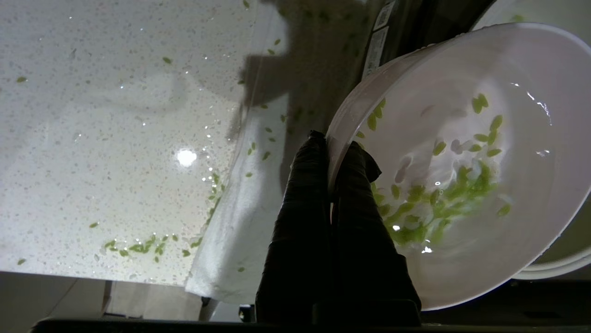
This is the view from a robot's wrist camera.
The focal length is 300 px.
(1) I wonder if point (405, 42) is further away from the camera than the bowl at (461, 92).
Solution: Yes.
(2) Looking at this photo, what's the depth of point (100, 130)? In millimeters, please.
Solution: Around 310 mm.
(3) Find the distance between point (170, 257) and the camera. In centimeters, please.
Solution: Around 36.1 cm.
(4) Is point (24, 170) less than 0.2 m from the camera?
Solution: No.
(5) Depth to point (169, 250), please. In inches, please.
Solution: Around 14.1 in.
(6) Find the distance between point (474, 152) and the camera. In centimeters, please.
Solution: Around 15.5 cm.
